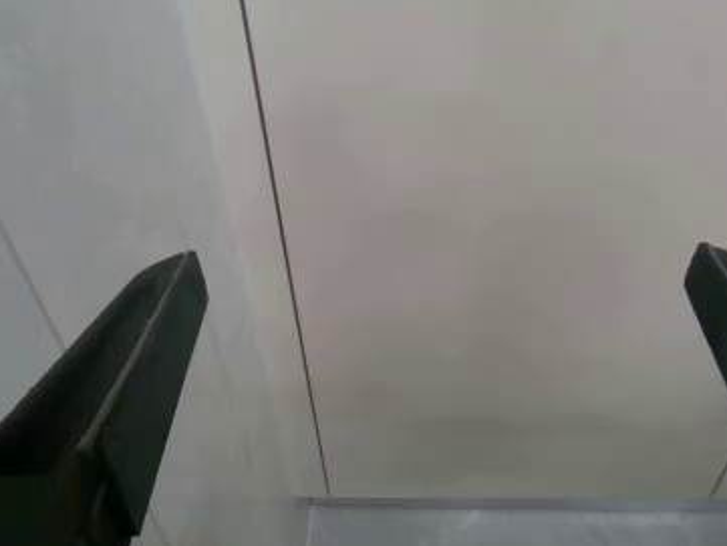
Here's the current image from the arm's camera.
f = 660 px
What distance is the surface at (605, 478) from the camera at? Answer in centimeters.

78.6

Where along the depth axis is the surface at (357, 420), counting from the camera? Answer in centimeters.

72.9

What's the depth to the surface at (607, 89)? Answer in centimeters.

46.5

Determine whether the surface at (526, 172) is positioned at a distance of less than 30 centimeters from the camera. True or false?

False.

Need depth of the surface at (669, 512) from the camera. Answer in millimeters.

768

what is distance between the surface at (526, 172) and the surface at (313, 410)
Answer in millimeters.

361

